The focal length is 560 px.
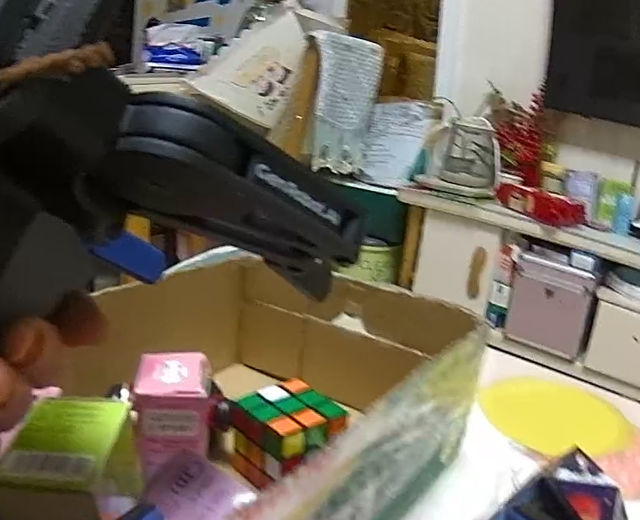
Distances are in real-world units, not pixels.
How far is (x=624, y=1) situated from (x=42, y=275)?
162.5 centimetres

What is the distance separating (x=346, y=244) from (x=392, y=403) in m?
0.08

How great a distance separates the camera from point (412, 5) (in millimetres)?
1756

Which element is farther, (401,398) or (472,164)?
(472,164)

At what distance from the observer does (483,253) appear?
1427 mm

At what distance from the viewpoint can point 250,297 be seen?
1.443ft

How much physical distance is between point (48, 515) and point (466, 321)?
25.4 cm

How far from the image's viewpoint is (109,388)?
0.33 meters

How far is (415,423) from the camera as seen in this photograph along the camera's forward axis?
0.25m

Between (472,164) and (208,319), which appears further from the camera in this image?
(472,164)

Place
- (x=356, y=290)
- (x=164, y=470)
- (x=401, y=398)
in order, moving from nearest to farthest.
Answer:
(x=401, y=398), (x=164, y=470), (x=356, y=290)

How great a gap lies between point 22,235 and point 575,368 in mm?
1354

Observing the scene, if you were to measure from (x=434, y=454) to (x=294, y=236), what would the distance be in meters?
0.18

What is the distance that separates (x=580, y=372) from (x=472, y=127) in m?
0.72

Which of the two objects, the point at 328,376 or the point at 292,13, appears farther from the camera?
the point at 292,13

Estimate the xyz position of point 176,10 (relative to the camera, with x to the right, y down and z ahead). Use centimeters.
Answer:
(-69.8, -126.6, 254.4)

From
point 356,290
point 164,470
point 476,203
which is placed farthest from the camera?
point 476,203

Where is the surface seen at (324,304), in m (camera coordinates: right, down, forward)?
(0.003, 0.032, 0.400)

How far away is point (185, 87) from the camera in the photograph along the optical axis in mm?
1487

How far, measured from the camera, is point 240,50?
147.8 centimetres

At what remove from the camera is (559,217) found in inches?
50.32

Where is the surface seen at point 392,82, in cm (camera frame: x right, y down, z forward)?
(24.1, -62.3, 188.2)

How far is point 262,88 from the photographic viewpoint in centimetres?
154.3
